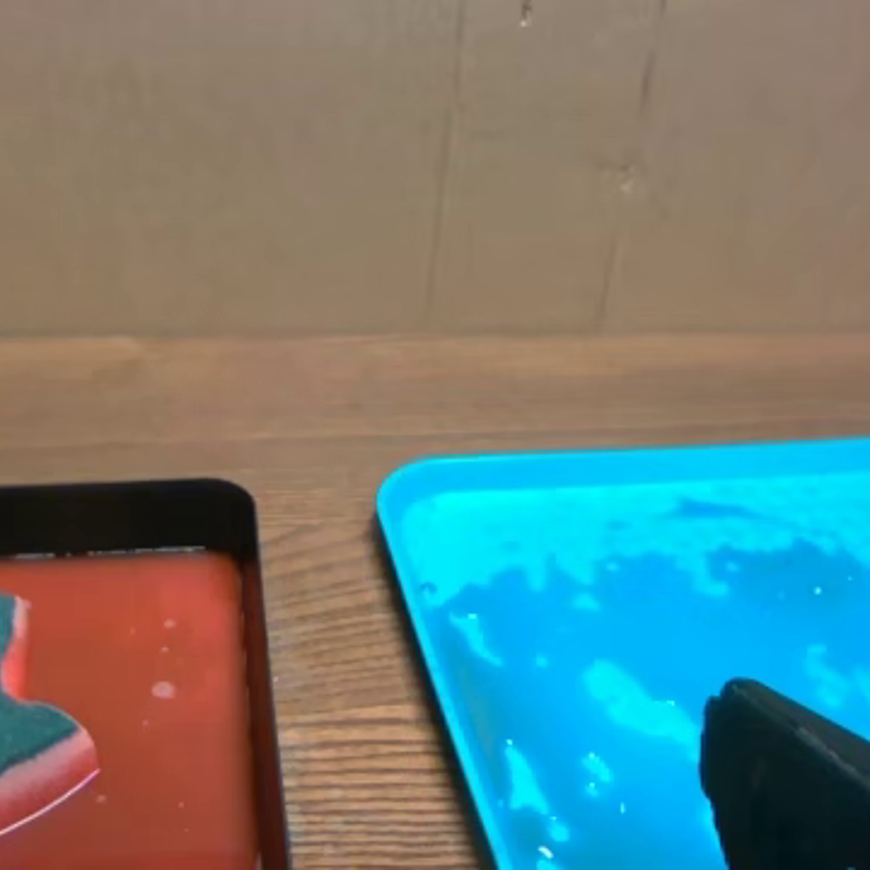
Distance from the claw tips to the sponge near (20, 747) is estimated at 192 millimeters.
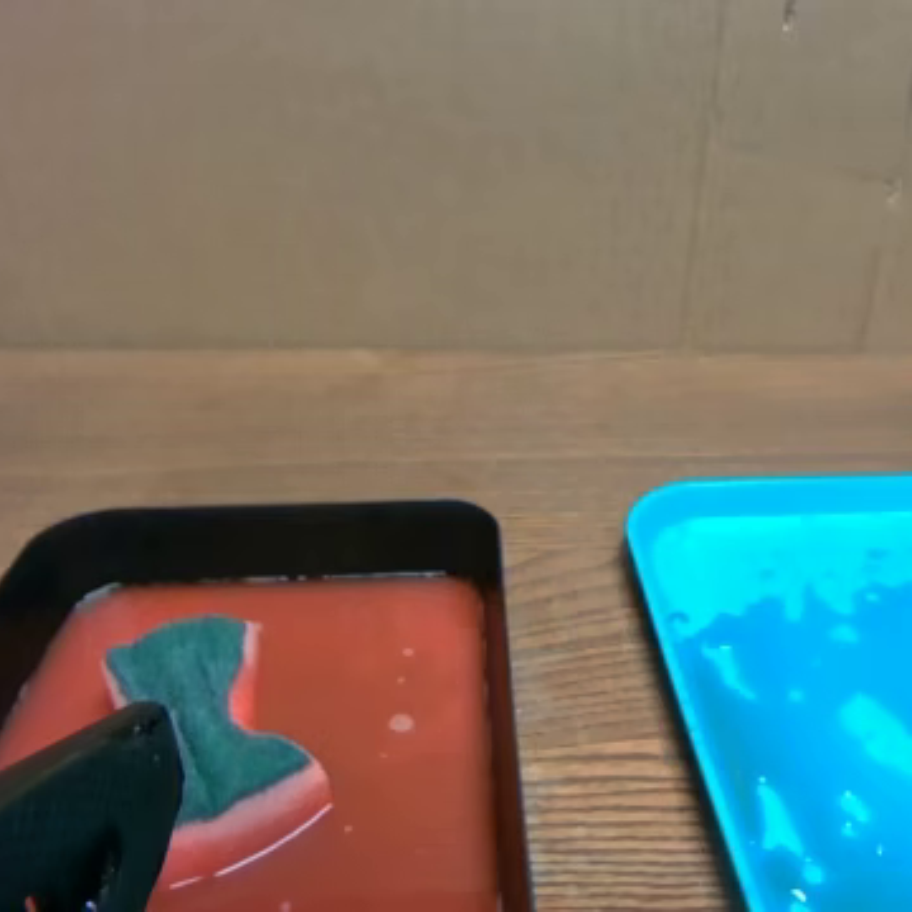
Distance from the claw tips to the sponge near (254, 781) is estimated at 192 millimeters.
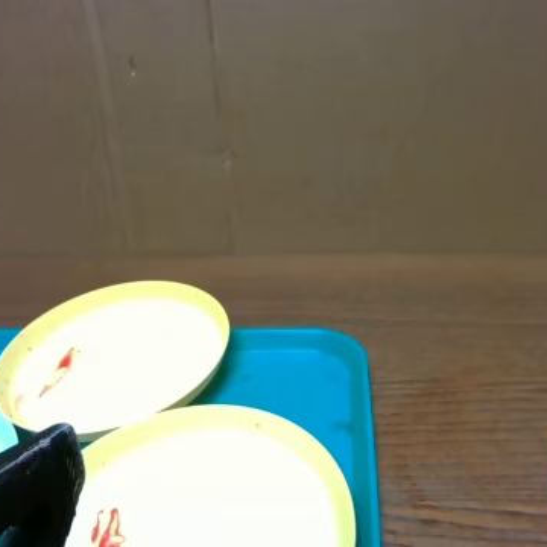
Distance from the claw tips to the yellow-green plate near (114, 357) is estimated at 373 millimeters.
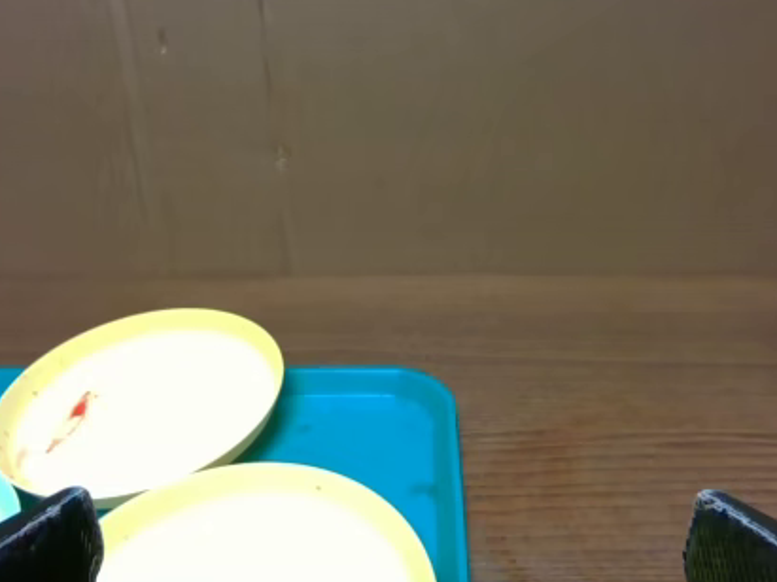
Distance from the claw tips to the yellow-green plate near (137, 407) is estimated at 373 millimeters.
